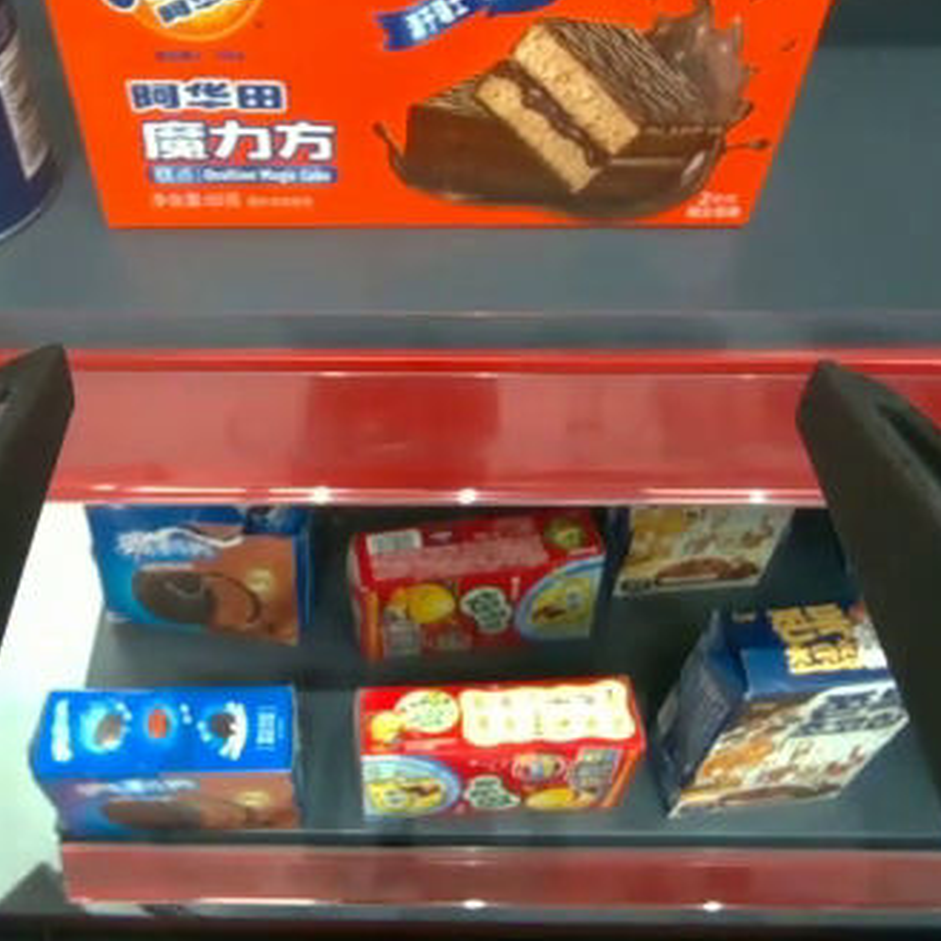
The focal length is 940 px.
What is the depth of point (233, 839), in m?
0.523
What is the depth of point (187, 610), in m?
0.611
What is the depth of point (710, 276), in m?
0.238
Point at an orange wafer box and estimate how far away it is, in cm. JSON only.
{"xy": [390, 70], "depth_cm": 21.8}
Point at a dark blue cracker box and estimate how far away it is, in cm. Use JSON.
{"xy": [153, 759], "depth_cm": 48.4}
